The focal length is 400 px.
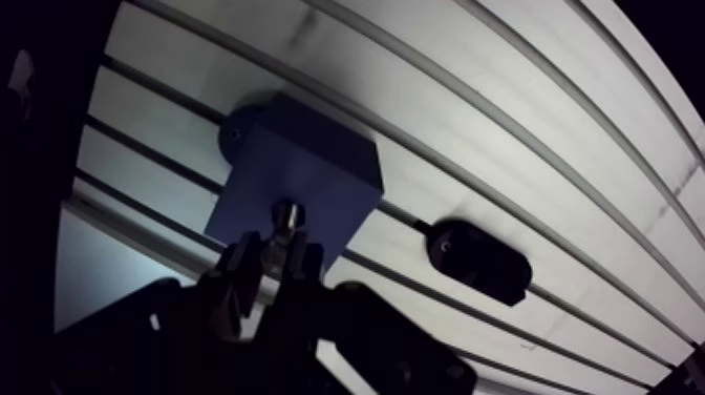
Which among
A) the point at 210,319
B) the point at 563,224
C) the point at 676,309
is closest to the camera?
the point at 210,319

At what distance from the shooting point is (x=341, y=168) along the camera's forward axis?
202 mm

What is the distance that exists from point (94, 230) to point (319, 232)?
208 millimetres

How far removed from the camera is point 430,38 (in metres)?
0.23

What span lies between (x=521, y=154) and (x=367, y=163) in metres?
0.12

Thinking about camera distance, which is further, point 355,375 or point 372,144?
point 355,375

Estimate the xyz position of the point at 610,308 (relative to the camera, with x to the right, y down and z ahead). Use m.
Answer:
(0.278, 0.106, 0.352)

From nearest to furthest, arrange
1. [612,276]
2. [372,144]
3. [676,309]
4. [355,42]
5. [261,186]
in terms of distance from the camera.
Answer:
[261,186] → [355,42] → [372,144] → [612,276] → [676,309]

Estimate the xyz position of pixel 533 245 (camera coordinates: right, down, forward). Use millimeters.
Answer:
(154, 31, 309)

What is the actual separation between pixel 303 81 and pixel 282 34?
0.117ft

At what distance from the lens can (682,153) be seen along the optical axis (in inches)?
10.34

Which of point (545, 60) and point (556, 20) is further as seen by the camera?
point (545, 60)

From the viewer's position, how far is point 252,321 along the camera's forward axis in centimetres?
34.7

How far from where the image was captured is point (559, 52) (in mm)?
230

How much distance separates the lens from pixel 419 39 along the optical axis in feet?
0.76

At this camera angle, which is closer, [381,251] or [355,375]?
[381,251]

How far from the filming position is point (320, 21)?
0.23m

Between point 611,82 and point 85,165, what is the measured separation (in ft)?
1.34

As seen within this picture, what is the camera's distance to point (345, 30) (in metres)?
0.23

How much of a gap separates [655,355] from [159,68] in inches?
26.14

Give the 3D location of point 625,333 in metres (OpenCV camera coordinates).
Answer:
(0.329, 0.148, 0.376)

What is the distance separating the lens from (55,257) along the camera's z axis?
0.31 metres

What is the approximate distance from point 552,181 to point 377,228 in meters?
0.14
